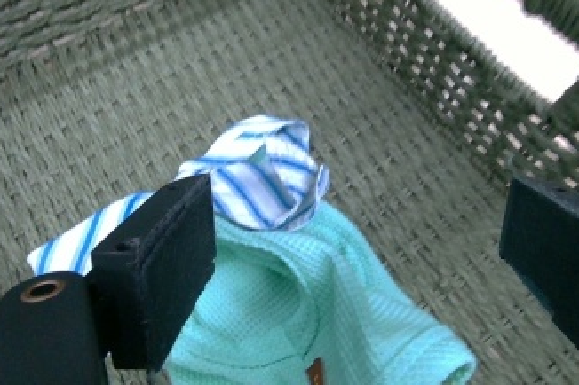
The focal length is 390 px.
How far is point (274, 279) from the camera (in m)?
0.177
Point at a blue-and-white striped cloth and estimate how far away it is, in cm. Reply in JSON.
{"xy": [269, 178], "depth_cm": 17.4}
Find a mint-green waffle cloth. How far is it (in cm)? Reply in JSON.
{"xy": [302, 302], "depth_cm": 17.2}
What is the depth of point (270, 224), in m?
0.169
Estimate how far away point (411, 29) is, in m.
0.198
